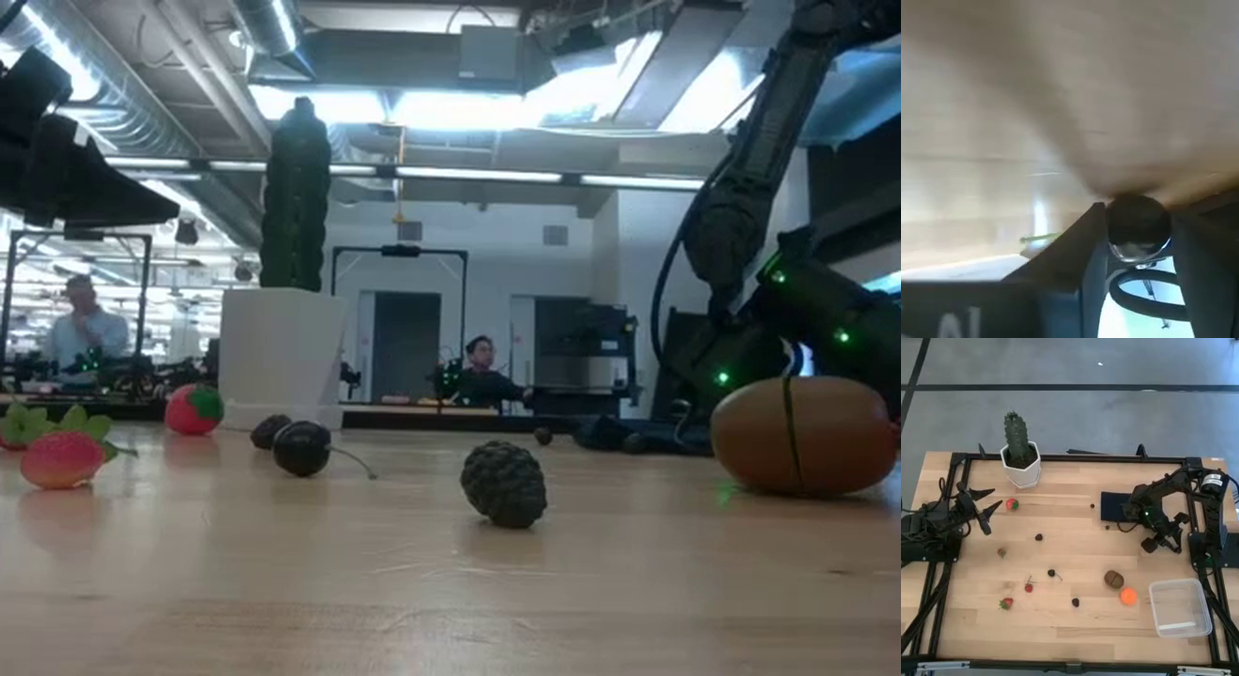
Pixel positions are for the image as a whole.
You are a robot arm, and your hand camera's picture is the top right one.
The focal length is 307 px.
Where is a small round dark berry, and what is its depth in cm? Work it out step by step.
Position in the image: (1138, 228)
Edge pixels: (1139, 195), (1139, 262)
Size in pixels = 262 - 195 = 67 px
Real size: about 2.5 cm
Distance = focal length * real size / size in pixels = 307 * 2.5 / 67 = 11.5 cm
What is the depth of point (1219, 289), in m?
0.07
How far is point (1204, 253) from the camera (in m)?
0.07
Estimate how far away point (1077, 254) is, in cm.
6.9
